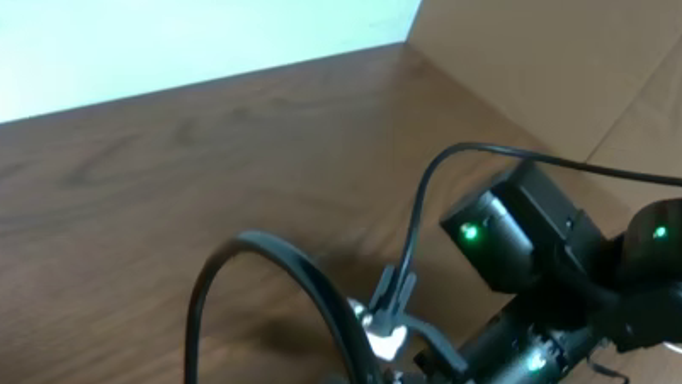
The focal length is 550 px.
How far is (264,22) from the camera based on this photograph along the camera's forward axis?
76.2 cm

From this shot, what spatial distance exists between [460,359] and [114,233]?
1.145 ft

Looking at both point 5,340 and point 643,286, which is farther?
point 5,340

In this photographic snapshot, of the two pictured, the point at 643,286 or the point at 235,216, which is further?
the point at 235,216

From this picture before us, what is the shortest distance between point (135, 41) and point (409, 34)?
569 millimetres

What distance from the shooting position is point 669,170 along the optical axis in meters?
0.823

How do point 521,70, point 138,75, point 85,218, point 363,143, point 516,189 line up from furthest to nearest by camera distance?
1. point 521,70
2. point 363,143
3. point 138,75
4. point 85,218
5. point 516,189

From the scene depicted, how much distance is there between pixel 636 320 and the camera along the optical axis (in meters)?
0.278

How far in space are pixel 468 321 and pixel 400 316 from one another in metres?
0.290

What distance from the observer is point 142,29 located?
0.632 metres

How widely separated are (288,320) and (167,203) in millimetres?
177

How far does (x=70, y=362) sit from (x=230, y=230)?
197 mm

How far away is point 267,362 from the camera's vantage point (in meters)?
0.474

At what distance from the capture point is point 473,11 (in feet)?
3.123

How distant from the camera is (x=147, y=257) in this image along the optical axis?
51.6 centimetres

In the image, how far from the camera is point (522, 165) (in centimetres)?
32.9

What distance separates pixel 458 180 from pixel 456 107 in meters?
0.212

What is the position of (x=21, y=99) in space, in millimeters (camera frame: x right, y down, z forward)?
(-324, -94, 581)

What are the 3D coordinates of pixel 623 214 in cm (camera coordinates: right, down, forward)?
(45.3, 3.7, 85.7)

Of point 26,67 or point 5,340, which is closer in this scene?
point 5,340

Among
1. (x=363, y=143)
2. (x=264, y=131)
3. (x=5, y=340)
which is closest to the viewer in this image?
(x=5, y=340)

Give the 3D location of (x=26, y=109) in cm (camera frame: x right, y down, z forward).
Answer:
(-32.5, -8.5, 59.1)

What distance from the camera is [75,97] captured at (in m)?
0.625
